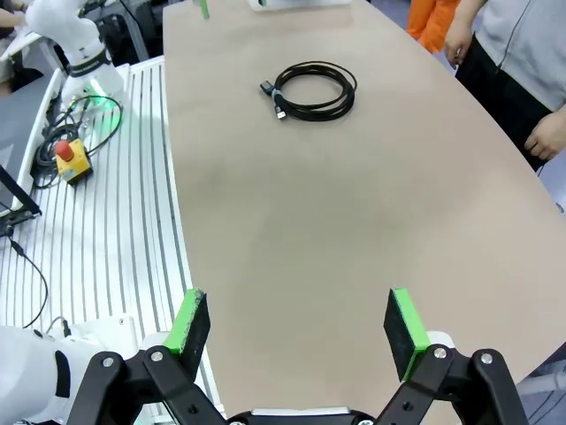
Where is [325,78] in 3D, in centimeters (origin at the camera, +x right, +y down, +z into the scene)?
(8.1, -27.3, 57.1)

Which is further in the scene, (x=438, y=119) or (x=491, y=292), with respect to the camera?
(x=438, y=119)

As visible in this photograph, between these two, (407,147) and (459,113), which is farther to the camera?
(459,113)

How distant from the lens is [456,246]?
39.0 cm

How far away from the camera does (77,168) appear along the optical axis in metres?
0.632

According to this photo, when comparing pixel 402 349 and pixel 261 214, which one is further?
pixel 261 214

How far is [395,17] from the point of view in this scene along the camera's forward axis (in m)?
2.301

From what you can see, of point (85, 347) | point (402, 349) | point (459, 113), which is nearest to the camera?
point (402, 349)

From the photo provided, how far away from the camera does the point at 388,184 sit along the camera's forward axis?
443 mm

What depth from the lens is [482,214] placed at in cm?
41.4

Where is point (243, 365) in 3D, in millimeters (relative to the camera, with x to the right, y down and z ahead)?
(-44, 160, 329)

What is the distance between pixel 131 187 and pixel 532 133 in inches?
37.50

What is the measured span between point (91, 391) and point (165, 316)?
1.515ft

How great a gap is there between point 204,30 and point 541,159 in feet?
3.050

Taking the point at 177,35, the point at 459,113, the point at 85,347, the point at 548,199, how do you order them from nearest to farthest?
the point at 85,347, the point at 548,199, the point at 459,113, the point at 177,35

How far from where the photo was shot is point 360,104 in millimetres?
529

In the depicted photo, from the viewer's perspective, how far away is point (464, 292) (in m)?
0.359

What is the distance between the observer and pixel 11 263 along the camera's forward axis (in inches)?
21.93

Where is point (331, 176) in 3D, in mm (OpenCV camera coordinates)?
(68, -63, 452)

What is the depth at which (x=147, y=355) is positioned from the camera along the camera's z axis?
0.322ft

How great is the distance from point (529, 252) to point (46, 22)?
1.072 m

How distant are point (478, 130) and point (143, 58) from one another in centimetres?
199.6

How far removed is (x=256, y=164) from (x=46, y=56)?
204.6 cm
